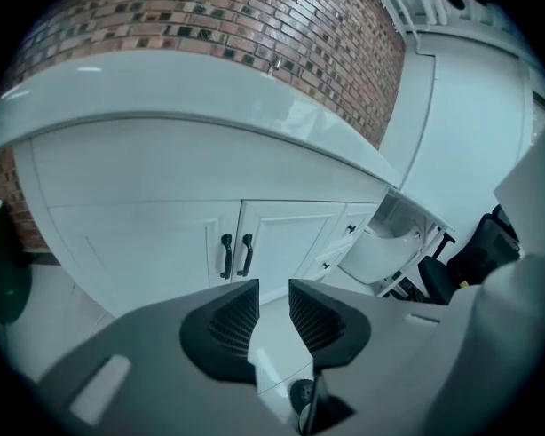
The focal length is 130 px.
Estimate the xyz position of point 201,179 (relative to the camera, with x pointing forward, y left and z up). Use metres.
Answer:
(0.144, 0.084, 0.045)

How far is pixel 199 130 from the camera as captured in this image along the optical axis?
112 mm

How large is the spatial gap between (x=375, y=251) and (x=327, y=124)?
3.339 feet

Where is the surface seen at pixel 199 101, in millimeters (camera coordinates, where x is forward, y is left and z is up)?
(73, 54, 86)

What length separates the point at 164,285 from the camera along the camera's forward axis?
0.204 m

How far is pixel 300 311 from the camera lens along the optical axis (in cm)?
9.1

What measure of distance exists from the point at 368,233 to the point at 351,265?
326 mm

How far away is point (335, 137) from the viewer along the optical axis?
152mm

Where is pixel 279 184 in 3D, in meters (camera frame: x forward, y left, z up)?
(0.204, -0.010, 0.053)

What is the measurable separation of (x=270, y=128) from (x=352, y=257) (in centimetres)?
113.5

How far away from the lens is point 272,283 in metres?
0.418

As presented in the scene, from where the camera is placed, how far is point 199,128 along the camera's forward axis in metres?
0.111

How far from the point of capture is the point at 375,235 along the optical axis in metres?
0.788

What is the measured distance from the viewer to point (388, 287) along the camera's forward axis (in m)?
0.761

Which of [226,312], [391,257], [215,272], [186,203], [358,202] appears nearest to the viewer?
[226,312]

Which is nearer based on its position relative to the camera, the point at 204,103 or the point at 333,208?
the point at 204,103

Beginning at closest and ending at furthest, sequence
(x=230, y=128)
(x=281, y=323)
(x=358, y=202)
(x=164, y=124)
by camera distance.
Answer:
(x=164, y=124), (x=230, y=128), (x=358, y=202), (x=281, y=323)

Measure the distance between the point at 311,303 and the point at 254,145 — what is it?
0.169m

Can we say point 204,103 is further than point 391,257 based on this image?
No

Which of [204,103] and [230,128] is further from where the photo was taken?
[230,128]

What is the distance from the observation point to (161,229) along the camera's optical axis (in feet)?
0.490

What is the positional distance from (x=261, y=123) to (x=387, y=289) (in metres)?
1.278

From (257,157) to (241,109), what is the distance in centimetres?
7.3
